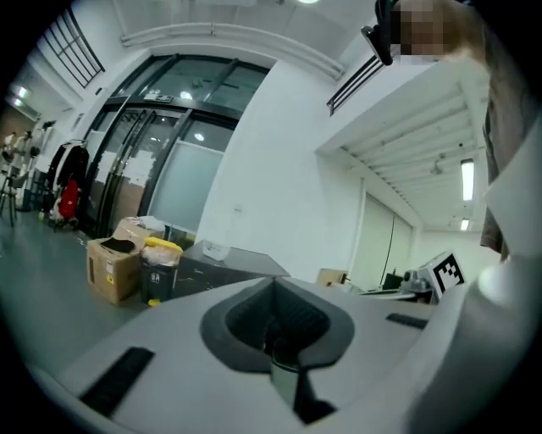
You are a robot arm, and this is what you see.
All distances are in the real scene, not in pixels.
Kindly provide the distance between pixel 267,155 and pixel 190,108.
In the real scene, pixel 267,155 and pixel 190,108 are separated by 1.57 m, point to point.
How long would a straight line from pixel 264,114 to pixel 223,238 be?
From pixel 264,114 to pixel 223,238 it is 1.78 m.
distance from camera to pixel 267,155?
From the lens, pixel 267,155 is about 1.53 m away.
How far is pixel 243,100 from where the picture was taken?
The photo places pixel 243,100 at a depth of 1.87 m.
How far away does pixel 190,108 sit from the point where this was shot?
From where the picture was taken, pixel 190,108 is about 1.49 m away.
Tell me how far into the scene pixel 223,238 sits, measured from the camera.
In this image, the depth of pixel 223,238 is roughly 1.38 m.
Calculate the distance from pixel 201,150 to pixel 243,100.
The 3D distance between pixel 201,150 and pixel 243,100 comes to 1.31 m.
